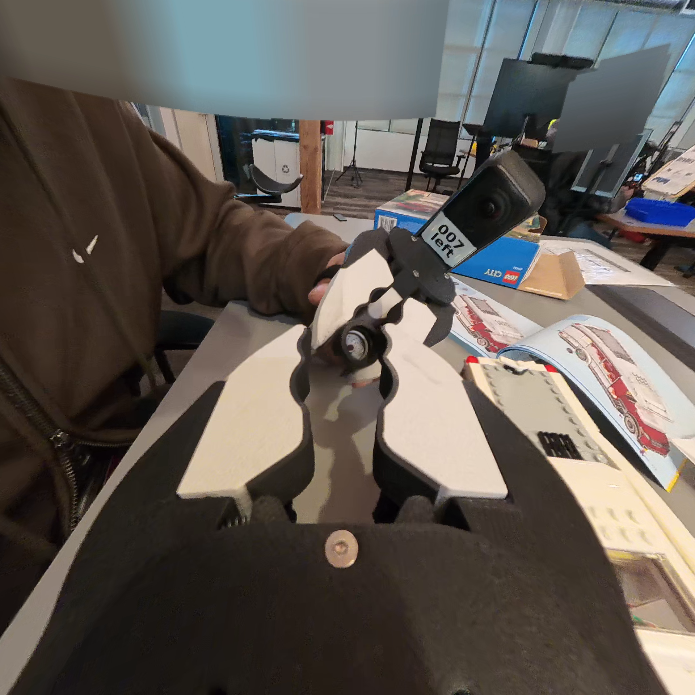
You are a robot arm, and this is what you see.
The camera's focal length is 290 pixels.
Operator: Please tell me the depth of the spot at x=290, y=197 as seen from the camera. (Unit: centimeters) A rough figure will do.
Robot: Approximately 374 centimeters.
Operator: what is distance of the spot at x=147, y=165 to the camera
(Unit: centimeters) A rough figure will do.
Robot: Roughly 28 centimeters.
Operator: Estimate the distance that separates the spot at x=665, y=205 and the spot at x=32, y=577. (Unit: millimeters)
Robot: About 2909 millimeters.
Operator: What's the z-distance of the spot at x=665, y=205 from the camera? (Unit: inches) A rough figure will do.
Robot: It's 72 inches away.
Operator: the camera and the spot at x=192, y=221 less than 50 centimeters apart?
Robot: yes
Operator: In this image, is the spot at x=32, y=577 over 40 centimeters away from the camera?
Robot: no
